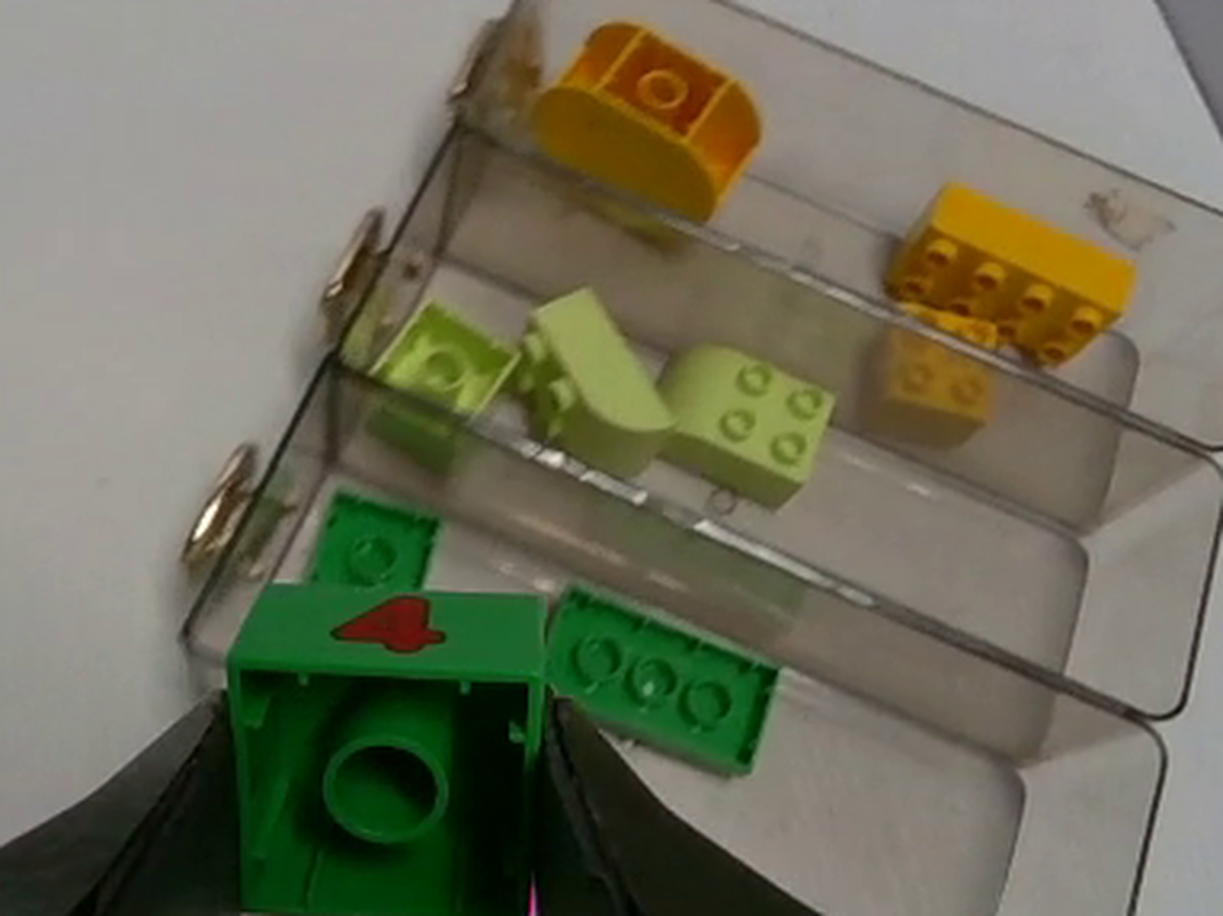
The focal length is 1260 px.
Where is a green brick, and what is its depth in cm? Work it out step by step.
Pixel: (654, 680)
Endpoints: (634, 734), (678, 628)
Span in the image = sqrt((678 - 634)^2 + (734 - 628)^2) = 115 px
Physical span ≈ 3.2 cm
Distance from the camera = focal length * physical span / span in the image = 1260 * 3.2 / 115 = 35.1 cm
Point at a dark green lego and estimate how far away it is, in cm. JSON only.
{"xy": [385, 709], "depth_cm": 13.3}
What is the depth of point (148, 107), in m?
0.397
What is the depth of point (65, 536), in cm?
34.9
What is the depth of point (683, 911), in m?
0.085
